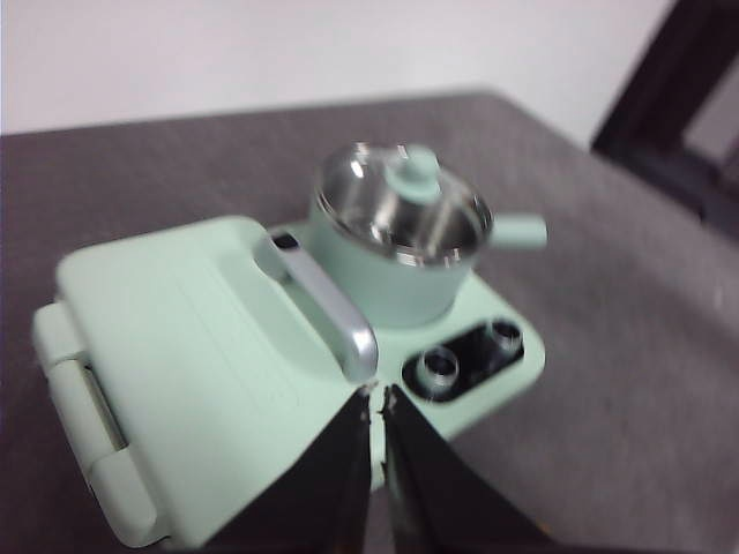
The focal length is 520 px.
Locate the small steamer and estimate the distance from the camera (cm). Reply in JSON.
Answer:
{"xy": [397, 271], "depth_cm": 40.2}

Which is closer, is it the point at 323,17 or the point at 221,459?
the point at 221,459

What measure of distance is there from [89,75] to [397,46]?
1.570 ft

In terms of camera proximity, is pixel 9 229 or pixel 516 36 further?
pixel 516 36

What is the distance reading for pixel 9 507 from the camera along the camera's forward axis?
1.118 ft

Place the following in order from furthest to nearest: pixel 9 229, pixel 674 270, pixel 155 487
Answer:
1. pixel 674 270
2. pixel 9 229
3. pixel 155 487

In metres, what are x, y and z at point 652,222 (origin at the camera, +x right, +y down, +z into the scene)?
(0.440, -0.088, 0.844)

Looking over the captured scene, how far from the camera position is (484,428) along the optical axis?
18.72 inches

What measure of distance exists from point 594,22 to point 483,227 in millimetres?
987

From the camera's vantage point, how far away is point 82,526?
34.3cm

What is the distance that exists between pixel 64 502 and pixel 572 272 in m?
0.594

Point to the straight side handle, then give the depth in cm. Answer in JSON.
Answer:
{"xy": [513, 230], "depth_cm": 51.6}

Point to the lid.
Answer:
(400, 206)

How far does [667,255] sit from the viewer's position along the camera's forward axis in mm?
781

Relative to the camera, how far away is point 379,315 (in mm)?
439

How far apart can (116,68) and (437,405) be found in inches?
21.59

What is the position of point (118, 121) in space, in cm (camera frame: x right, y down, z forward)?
(-33.3, -20.0, 67.7)

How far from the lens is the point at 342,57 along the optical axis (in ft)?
2.707

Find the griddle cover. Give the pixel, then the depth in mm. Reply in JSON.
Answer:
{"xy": [191, 345], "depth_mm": 365}

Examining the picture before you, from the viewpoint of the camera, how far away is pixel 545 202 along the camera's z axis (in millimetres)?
806

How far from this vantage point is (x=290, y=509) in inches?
2.92
